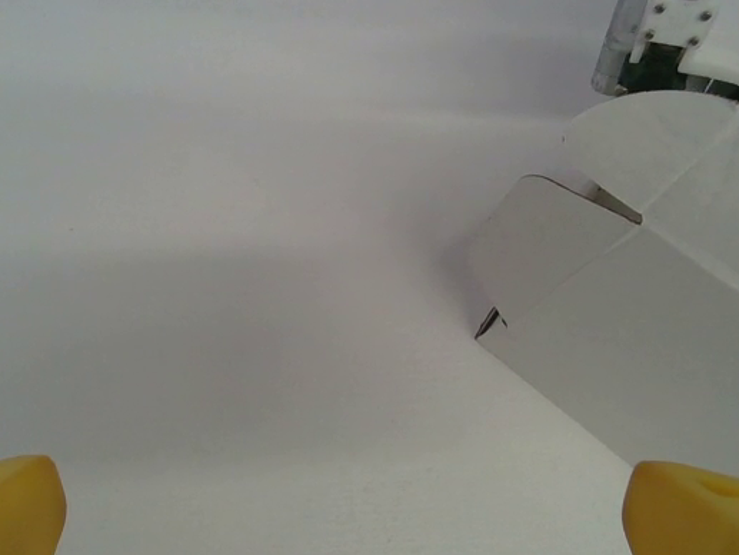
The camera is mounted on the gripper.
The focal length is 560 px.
What's the distance from my viewpoint to pixel (x=479, y=99)? Answer: 35.3 centimeters
So how far is pixel (x=150, y=492) from pixel (x=479, y=99)? Answer: 28.5 centimeters
As seen in the photo, which lies farther from the camera: pixel (x=582, y=37) or pixel (x=655, y=489)? Answer: Pixel (x=582, y=37)
How much distance separates the camera from pixel (x=195, y=472)? Answer: 23.9 centimeters
Which of pixel (x=150, y=492) or pixel (x=237, y=192) is the shorter distance from the camera? Answer: Pixel (x=150, y=492)
Based on this photo, what's the distance between pixel (x=655, y=489) and pixel (x=237, y=192)? Answer: 24.8 centimeters
Could you estimate how far pixel (x=196, y=9) is from the camera? Answer: 33.6 centimeters
